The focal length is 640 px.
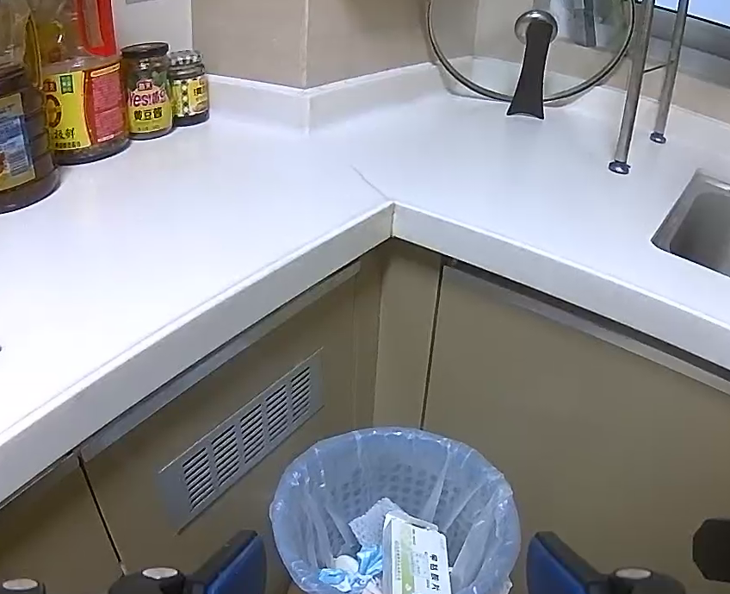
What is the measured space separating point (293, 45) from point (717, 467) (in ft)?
2.302

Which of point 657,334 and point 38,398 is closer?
point 38,398

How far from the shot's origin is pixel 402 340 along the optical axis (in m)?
0.746

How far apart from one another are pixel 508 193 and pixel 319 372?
0.281 m

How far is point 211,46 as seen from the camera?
2.881 feet

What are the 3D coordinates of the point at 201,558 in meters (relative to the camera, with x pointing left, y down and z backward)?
(0.168, 0.256, -0.590)

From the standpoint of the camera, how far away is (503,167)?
0.755 metres

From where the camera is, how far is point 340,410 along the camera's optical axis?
0.748 m

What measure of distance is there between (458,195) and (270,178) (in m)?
0.202

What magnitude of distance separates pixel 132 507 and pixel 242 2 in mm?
661

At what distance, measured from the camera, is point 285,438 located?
0.660m

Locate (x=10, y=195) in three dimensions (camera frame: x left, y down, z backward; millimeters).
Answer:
(384, -122, -619)

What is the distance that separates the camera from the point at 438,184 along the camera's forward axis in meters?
0.693

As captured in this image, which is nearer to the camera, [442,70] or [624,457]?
[624,457]

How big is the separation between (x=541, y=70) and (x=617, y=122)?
0.607 ft

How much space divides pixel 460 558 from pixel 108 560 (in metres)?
0.370

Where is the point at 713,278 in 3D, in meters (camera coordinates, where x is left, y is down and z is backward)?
(-0.334, -0.027, -0.556)

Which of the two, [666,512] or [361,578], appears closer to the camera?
[666,512]

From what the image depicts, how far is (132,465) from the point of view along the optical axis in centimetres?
47.3

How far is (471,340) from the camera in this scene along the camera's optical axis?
681 mm

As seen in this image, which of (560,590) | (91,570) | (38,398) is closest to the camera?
(560,590)

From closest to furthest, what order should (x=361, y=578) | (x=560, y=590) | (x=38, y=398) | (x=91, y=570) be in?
(x=560, y=590) → (x=38, y=398) → (x=91, y=570) → (x=361, y=578)

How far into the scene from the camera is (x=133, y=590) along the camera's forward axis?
0.087 metres
